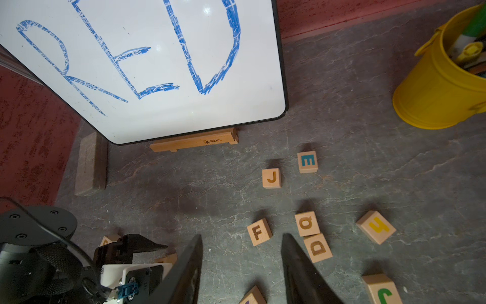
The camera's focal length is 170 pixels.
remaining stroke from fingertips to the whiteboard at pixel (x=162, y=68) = 21.8 centimetres
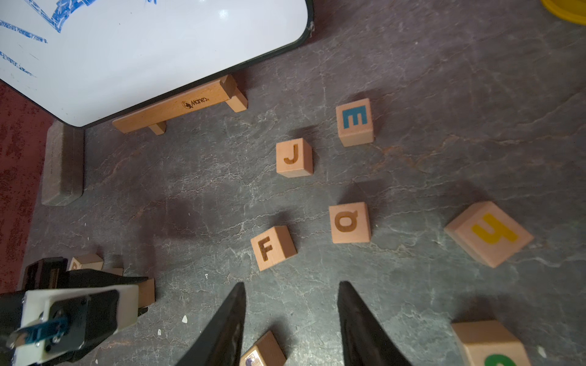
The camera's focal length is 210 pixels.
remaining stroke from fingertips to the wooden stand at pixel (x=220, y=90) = 16.7 centimetres
